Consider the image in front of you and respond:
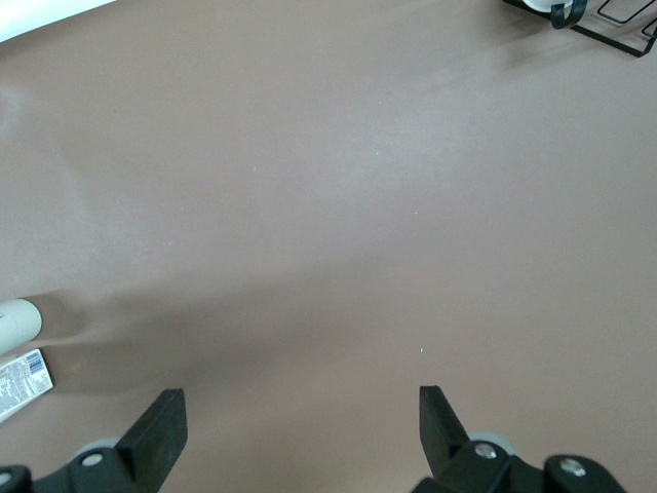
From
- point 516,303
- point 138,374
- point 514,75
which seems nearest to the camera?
point 514,75

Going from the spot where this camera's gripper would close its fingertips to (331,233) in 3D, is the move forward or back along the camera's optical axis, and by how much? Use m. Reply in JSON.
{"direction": "forward", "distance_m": 0.469}

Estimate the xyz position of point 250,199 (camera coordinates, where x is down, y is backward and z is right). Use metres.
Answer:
(-0.077, -0.632, -0.127)

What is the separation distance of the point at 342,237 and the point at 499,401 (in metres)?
0.374

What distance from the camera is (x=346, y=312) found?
2.121 ft

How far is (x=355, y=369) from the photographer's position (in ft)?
2.156

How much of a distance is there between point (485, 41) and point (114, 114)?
58.2cm

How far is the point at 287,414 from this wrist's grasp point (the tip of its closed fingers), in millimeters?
559

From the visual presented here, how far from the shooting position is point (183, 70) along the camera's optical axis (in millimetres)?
613

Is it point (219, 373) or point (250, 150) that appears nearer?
point (250, 150)

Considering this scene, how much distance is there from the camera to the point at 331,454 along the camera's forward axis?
0.678 m

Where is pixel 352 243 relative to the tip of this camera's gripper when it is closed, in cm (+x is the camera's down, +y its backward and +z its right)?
(-6.6, -46.9, 4.5)

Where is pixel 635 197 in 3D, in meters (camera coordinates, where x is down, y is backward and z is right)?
(-0.077, -0.602, 0.467)

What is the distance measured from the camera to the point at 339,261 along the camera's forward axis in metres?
0.637

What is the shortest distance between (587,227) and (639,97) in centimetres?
20.3

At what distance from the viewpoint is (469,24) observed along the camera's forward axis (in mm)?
583

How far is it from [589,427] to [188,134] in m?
0.808

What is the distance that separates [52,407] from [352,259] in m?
0.589

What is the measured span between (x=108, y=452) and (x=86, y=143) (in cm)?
66.2

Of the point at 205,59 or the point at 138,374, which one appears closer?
the point at 205,59

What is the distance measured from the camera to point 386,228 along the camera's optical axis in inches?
24.69

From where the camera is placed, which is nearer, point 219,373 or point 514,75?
point 514,75

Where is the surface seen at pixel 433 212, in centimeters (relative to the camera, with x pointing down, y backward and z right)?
(-5.6, -62.0, 16.0)

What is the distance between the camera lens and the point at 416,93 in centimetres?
60.0

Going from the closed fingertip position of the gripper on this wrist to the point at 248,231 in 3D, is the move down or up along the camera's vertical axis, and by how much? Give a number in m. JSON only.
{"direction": "up", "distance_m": 0.086}

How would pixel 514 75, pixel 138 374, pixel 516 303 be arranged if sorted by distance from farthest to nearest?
pixel 138 374 → pixel 516 303 → pixel 514 75

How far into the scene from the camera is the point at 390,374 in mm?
655
